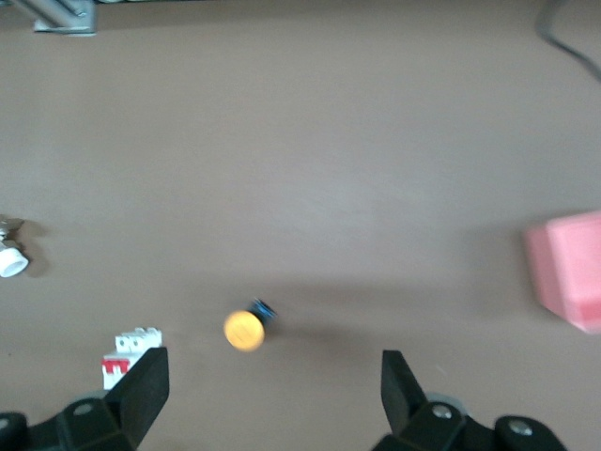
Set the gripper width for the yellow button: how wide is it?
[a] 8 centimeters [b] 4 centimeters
[b] 4 centimeters
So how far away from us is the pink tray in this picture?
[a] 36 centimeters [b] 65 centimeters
[a] 36 centimeters
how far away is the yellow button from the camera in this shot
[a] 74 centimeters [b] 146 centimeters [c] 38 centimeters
[c] 38 centimeters
